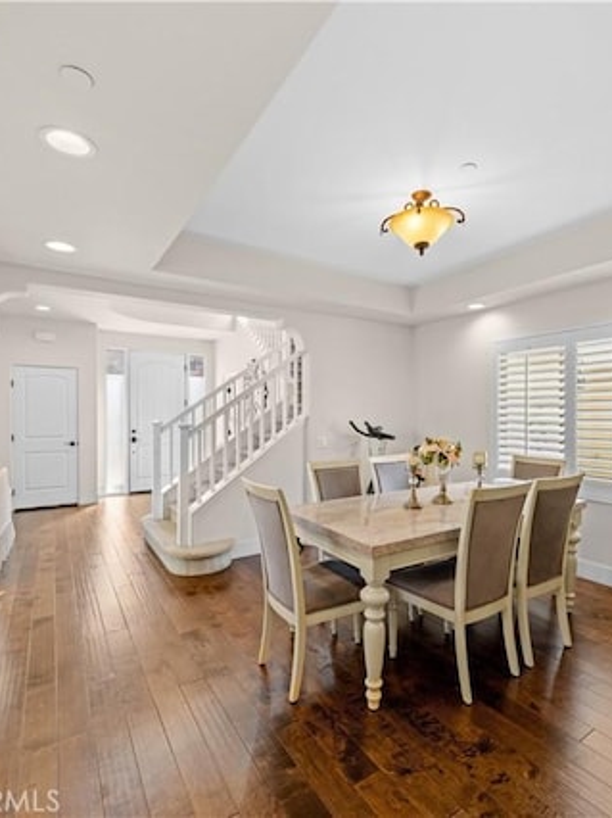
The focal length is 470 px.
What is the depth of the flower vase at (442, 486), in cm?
309.2
